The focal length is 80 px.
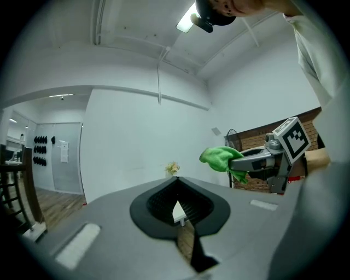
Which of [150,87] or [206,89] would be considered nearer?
[150,87]

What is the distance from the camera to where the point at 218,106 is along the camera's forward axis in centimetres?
188.0

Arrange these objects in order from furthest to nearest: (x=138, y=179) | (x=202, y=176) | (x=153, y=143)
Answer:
(x=202, y=176) → (x=153, y=143) → (x=138, y=179)

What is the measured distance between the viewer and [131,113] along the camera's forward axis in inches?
40.38

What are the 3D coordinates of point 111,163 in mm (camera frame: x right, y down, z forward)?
(-737, 292, 783)

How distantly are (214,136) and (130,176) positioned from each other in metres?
1.833

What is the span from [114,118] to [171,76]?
1.387 m

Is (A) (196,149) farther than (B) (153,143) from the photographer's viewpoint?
Yes

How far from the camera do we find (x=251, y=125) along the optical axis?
50.24 inches

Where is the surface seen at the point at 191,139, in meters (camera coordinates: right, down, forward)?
(0.289, 0.015, 1.466)

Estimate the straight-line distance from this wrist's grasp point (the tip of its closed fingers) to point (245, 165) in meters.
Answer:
0.143

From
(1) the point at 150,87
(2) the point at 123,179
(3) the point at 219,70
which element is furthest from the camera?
(3) the point at 219,70

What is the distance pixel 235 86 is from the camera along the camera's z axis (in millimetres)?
1476

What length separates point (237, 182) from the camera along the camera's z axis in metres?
1.517

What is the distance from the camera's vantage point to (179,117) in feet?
4.693

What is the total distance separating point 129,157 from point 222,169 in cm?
100.7

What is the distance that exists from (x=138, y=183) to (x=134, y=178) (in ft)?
0.284

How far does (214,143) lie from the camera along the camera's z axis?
180.4 centimetres

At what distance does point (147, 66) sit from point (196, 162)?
2077 mm

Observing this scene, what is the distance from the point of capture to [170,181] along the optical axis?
0.095 m

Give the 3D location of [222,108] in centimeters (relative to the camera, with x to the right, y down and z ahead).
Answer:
(113.9, -71.6, 179.8)

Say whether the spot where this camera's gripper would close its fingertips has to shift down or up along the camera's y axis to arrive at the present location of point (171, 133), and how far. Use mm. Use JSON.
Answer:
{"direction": "up", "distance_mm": 126}

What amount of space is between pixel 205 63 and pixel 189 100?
1.254m

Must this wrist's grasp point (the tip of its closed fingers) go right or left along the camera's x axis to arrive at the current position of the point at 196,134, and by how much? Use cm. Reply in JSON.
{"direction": "right", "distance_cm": 40.8}

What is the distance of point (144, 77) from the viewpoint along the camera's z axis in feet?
3.892

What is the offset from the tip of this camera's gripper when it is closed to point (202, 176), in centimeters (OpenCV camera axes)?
(50.1, 64.2, 129.9)

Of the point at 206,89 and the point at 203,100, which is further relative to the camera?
the point at 206,89
